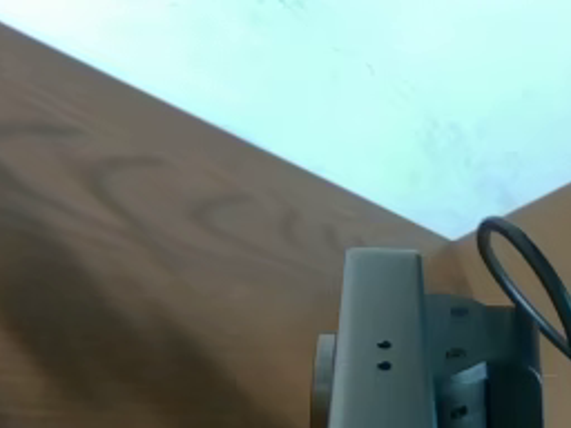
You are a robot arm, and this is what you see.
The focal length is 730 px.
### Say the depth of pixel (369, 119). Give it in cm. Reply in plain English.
That's 77.0 cm.

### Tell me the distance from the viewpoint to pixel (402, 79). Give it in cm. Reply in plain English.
72.1 cm, roughly.

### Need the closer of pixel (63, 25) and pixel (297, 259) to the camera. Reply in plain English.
Pixel (63, 25), by the look of it.

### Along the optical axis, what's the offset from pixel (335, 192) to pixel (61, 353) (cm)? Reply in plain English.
That's about -45.7 cm.

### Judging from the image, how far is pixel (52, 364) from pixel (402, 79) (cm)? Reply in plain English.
It comes to 45.1 cm.

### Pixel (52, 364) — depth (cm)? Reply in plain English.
It's 40.9 cm away.

